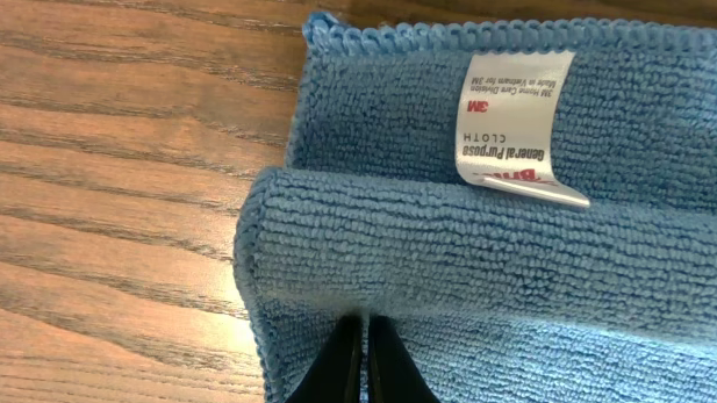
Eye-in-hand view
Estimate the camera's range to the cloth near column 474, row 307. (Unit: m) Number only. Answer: 0.08
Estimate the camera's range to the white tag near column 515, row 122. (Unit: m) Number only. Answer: 0.08
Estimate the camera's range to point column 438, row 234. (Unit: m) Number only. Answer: 0.08
